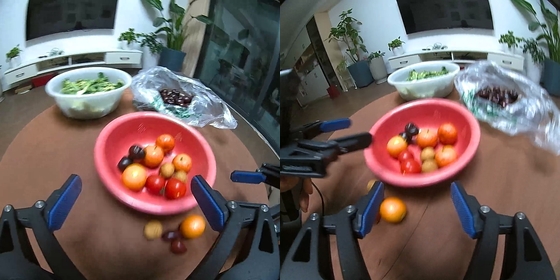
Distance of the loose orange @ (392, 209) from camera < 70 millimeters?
No.
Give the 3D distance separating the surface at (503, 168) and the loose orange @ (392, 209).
About 188 millimeters.
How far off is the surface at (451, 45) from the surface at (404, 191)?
About 2170 millimeters.
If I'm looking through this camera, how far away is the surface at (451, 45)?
About 1627 millimeters.
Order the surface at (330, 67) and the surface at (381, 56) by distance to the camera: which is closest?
The surface at (381, 56).
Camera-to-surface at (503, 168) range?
About 190 millimeters.
